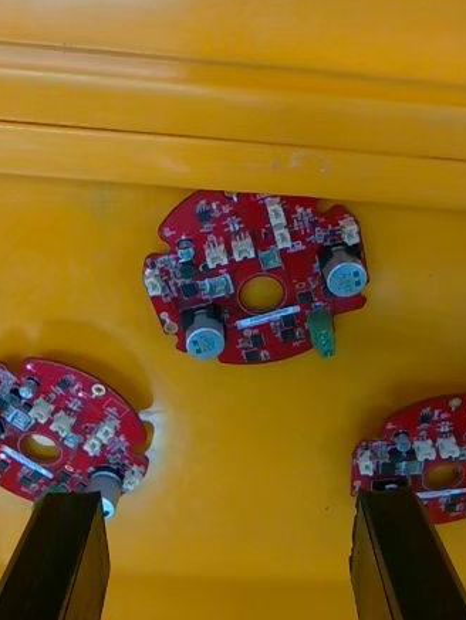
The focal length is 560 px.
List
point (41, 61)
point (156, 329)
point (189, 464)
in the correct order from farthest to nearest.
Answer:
point (189, 464), point (156, 329), point (41, 61)

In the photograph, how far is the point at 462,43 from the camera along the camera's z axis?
204 millimetres

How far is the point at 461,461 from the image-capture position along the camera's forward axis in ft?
0.913

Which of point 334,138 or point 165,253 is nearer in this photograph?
point 334,138

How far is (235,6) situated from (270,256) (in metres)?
0.097

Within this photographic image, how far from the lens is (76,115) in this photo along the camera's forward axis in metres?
0.151

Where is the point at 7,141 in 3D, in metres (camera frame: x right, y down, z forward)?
(-0.064, -0.048, 0.154)

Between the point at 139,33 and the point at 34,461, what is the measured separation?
0.661 ft

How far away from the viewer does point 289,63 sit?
0.205m

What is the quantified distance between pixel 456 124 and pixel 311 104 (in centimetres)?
4.3

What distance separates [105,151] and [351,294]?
113 mm

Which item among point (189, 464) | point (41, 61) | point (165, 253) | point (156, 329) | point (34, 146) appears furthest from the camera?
point (189, 464)

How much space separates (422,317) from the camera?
25.5 centimetres

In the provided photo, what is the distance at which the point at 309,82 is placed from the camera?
18.9cm

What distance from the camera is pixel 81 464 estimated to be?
0.895 ft

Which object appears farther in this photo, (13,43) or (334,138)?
(13,43)

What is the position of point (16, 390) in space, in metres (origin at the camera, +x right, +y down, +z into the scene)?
(-0.095, 0.035, 0.251)

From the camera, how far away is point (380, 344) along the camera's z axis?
260 mm

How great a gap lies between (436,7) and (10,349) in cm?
23.0

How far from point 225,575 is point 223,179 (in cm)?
24.5

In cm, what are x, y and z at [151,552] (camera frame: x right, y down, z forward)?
(-4.4, 12.9, 31.4)

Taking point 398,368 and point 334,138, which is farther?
point 398,368

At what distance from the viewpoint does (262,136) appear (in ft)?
0.511
